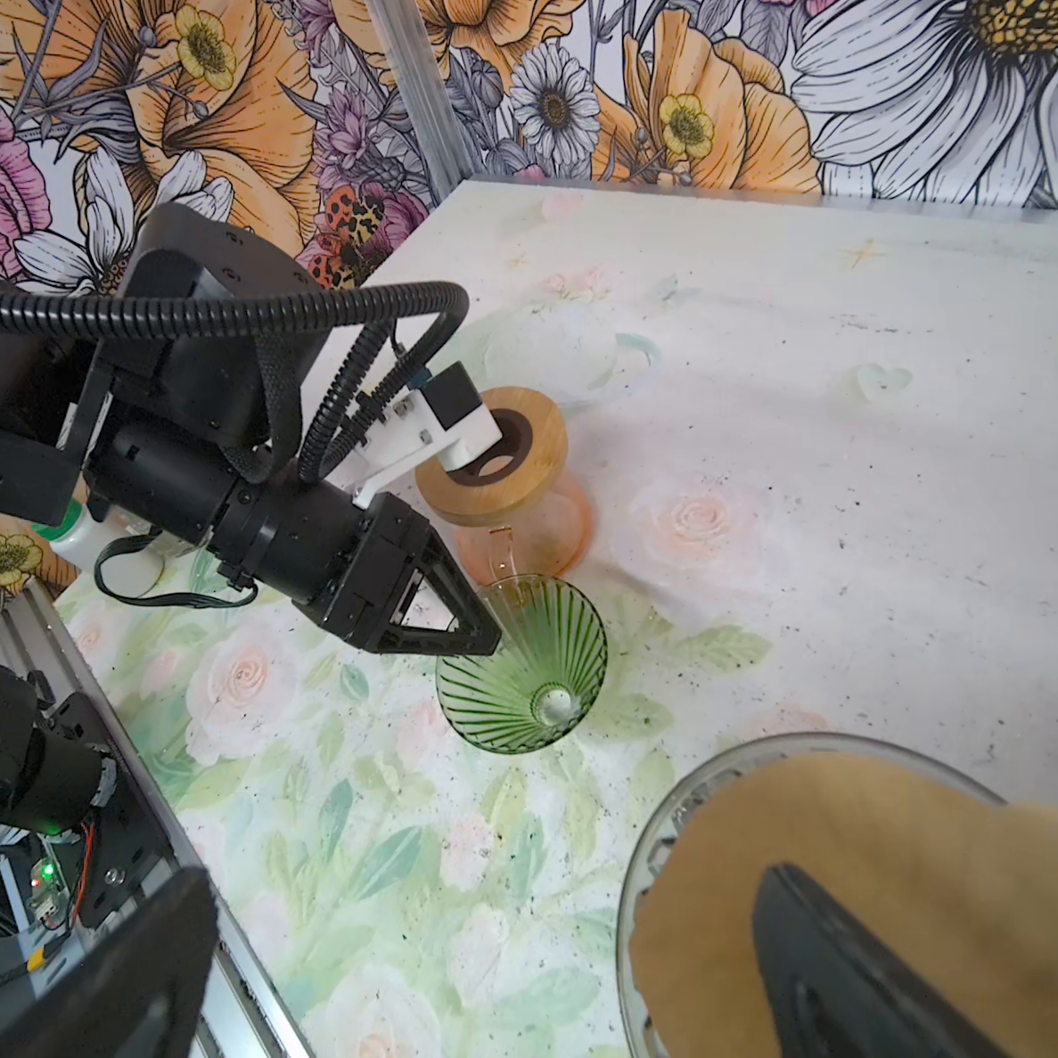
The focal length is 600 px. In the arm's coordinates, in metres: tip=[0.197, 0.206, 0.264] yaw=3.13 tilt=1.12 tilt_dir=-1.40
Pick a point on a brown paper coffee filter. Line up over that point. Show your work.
Brown paper coffee filter: at (968, 879)
Going straight down, the gripper lands at: (667, 972)
Offset right in the picture ≈ 0.091 m
Offset up in the picture ≈ 0.010 m
Picture right, in the arm's axes = (cos(yaw), sin(yaw)) = (cos(3.13), sin(3.13)) = (-1.000, 0.012)
Picture up, in the arm's axes = (-sin(yaw), cos(yaw)) = (-0.012, -1.000)
Move = offset right × picture right + offset up × picture up = 0.091 × (-1.000, 0.012) + 0.010 × (-0.012, -1.000) = (-0.091, -0.009) m
Target = tip + move = (0.197, 0.206) + (-0.091, -0.009) = (0.106, 0.197) m
Length of the move = √((-0.091)² + (-0.009)²) = 0.091 m
Lined up before moving (within 0.02 m)? 0.091 ≥ 0.02, so no
